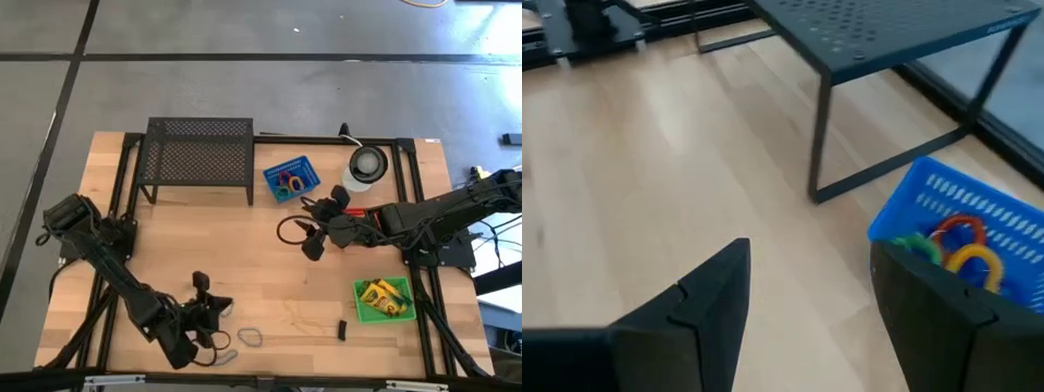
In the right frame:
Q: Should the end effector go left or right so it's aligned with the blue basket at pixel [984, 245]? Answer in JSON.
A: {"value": "right"}
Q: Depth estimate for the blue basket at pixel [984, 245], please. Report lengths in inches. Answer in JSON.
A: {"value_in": 11.9}
